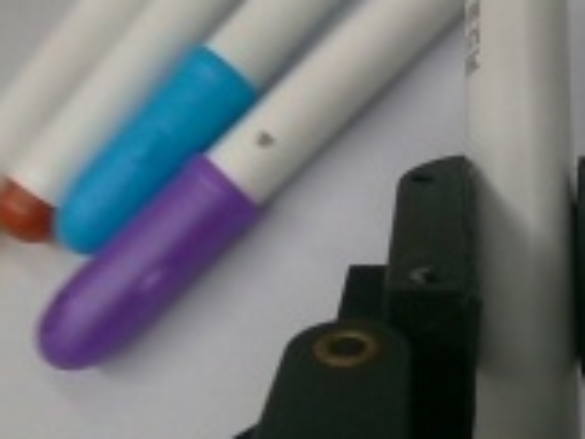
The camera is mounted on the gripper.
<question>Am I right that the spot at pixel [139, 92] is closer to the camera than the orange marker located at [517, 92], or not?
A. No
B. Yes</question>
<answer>A. No</answer>
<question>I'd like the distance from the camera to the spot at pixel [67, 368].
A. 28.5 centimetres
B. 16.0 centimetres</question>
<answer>B. 16.0 centimetres</answer>
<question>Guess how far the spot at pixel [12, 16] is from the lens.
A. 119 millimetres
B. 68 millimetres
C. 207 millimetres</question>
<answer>C. 207 millimetres</answer>
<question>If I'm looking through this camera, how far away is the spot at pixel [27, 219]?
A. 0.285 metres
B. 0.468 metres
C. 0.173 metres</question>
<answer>C. 0.173 metres</answer>
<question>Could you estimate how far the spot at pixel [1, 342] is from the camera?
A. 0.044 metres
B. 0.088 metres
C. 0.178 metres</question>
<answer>C. 0.178 metres</answer>
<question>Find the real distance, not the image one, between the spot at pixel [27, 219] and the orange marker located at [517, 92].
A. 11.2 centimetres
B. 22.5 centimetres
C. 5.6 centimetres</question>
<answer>A. 11.2 centimetres</answer>
